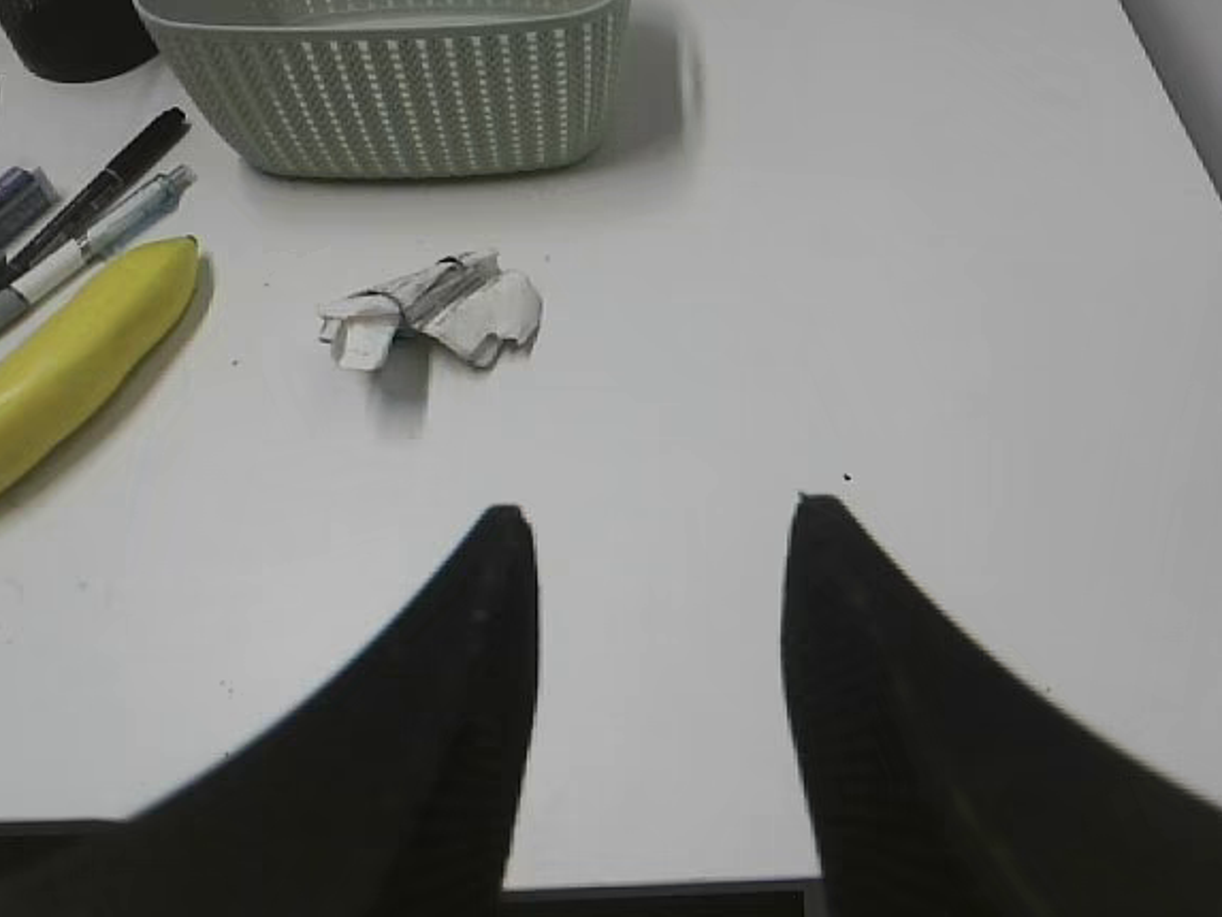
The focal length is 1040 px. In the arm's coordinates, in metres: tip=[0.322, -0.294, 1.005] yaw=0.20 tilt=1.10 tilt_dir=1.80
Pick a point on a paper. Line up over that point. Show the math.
Paper: at (431, 310)
Where the gripper would land: below the picture
Error right in the picture ≈ -0.099 m
Error up in the picture ≈ 0.226 m
Picture right, in the arm's axes = (cos(yaw), sin(yaw)) = (cos(0.20), sin(0.20)) = (0.980, 0.199)
Picture up, in the arm's axes = (-sin(yaw), cos(yaw)) = (-0.199, 0.980)
Move = error right · picture right + error up · picture up = -0.099 · (0.980, 0.199) + 0.226 · (-0.199, 0.980) = (-0.142, 0.202) m
Target = tip + move = (0.322, -0.294) + (-0.142, 0.202) = (0.180, -0.092) m
Length of the move = √((-0.142)² + 0.202²) = 0.247 m
Lined up already (within 0.02 m)? 0.247 ≥ 0.02, so no
